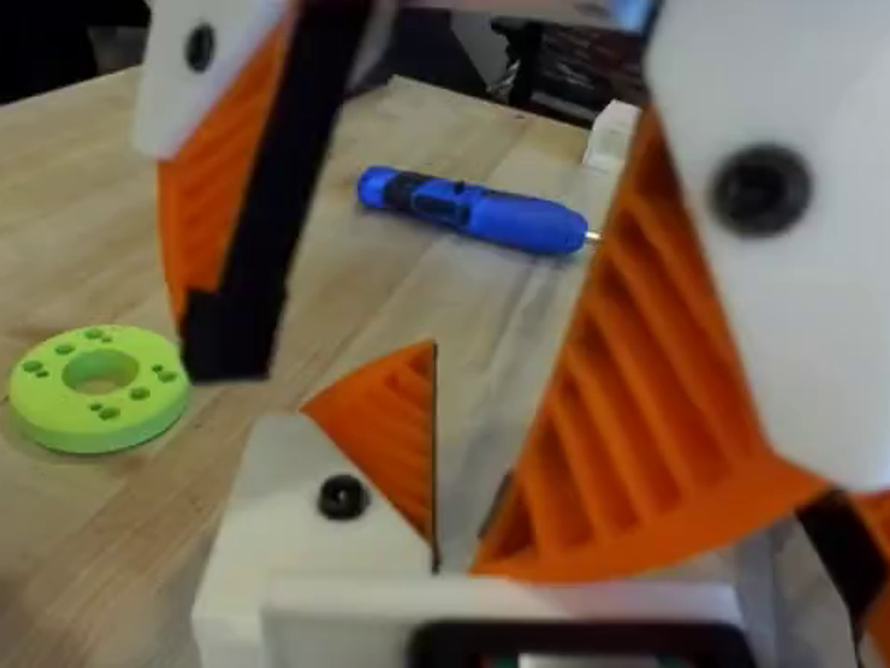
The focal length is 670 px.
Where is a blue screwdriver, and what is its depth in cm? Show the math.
Location: (470, 205)
Edge pixels: (468, 237), (479, 186)
Size in pixels = √((479 − 468)² + (237 − 186)²) = 52 px
Physical size ≈ 4.5 cm
Depth = focal length × physical size / size in pixels = 670 × 4.5 / 52 = 58.0 cm
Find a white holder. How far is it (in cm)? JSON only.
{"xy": [610, 140], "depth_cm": 80.6}
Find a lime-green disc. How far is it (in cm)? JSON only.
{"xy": [99, 386], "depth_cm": 38.7}
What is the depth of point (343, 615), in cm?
8.3
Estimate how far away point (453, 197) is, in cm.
60.1
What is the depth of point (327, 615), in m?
0.08
